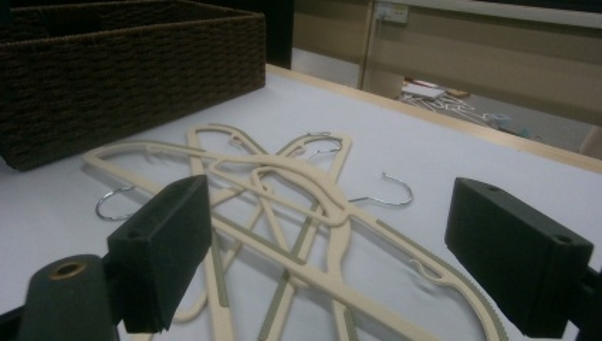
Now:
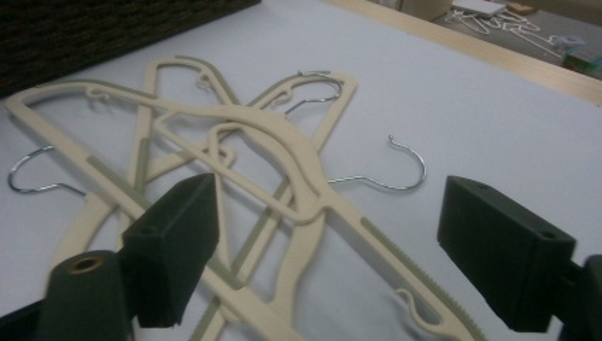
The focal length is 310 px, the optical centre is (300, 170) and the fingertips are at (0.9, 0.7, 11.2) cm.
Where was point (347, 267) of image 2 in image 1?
[372, 252]
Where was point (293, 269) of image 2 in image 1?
[336, 253]
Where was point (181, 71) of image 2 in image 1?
[214, 135]
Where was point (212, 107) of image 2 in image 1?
[249, 156]
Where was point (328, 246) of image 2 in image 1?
[355, 242]
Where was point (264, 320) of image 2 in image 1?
[326, 282]
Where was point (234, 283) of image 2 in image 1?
[298, 261]
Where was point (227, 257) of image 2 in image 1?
[287, 249]
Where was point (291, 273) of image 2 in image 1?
[336, 255]
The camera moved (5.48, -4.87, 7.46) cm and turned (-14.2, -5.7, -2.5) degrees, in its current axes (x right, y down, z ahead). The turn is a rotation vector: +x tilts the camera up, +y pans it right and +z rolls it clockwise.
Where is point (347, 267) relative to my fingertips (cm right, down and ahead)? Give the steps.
In image 1: (372, 252)
Lens distortion: small
Without the rotation = (372, 252) rotated by (14.2, 5.7, 2.5) degrees = (400, 178)
Parallax in y = 178 − 267 = -89 px
Pixels from centre = 178 − 170 = 8 px
Depth = (focal length × move down − pixels from centre × move ahead) ÷ parallax = (310 × (-4.87) − 8 × 7.46) ÷ (-89) = (-1509.7 − 59.68) ÷ (-89) = -1569.38 ÷ (-89) = 17.6 cm
Right of the camera = (x − centre x) × depth ÷ focal length = (347 − 300) × 17.6 ÷ 310 = 2.7 cm
Down from the camera = (y − centre y) × depth ÷ focal length = (267 − 170) × 17.6 ÷ 310 = 5.5 cm
From the fingertips = (right, down, depth) − fingertips = (2.7, 5.5, 17.6) − (0.9, 0.7, 11.2) = (1.8, 4.8, 6.4) cm
Would closing now pinch that exact spot? no
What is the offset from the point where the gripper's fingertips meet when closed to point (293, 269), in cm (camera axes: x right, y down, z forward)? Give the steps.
In image 1: (336, 253)
Lens distortion: small
Without the rotation = (336, 253) rotated by (14.2, 5.7, 2.5) degrees = (364, 177)
Parallax in y = 177 − 269 = -92 px
Pixels from centre = 177 − 170 = 7 px
Depth = (focal length × move down − pixels from centre × move ahead) ÷ parallax = (310 × (-4.87) − 7 × 7.46) ÷ (-92) = (-1509.7 − 52.22) ÷ (-92) = -1561.92 ÷ (-92) = 17.0 cm
Right of the camera = (x − centre x) × depth ÷ focal length = (293 − 300) × 17.0 ÷ 310 = -0.4 cm
Down from the camera = (y − centre y) × depth ÷ focal length = (269 − 170) × 17.0 ÷ 310 = 5.4 cm
From the fingertips = (right, down, depth) − fingertips = (-0.4, 5.4, 17.0) − (0.9, 0.7, 11.2) = (-1.3, 4.7, 5.8) cm
Would closing now pinch that exact spot? no
